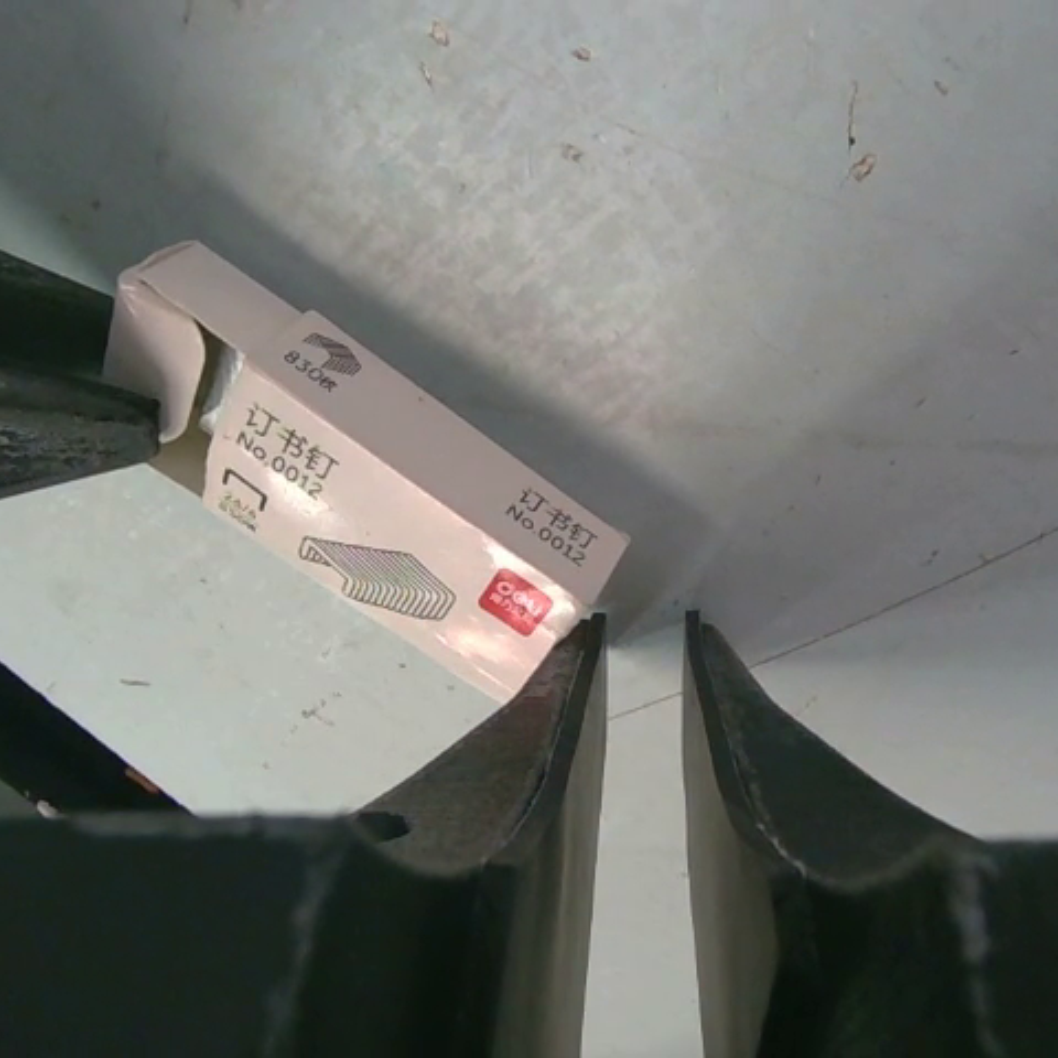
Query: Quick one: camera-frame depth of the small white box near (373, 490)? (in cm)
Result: I'd estimate 12.3 centimetres.
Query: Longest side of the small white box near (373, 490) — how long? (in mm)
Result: I'd put the small white box near (373, 490) at 71 millimetres.
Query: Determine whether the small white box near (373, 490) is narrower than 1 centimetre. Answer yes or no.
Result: no
